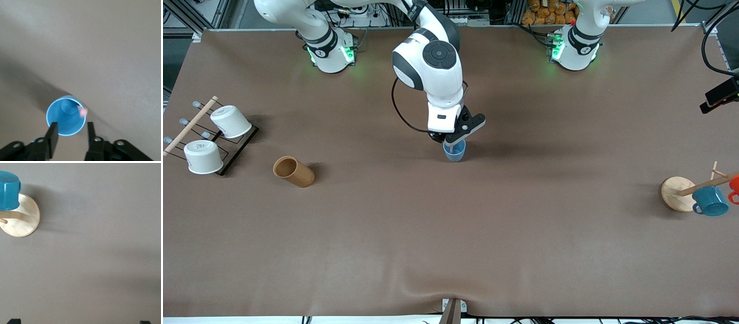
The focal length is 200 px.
What is the depth value of pixel (74, 294) in m? Answer: 0.645
In this picture, how far from the camera is pixel (48, 298) in m? Answer: 0.654
How far into the scene is pixel (106, 226), counting from the camera in m? Answer: 0.613
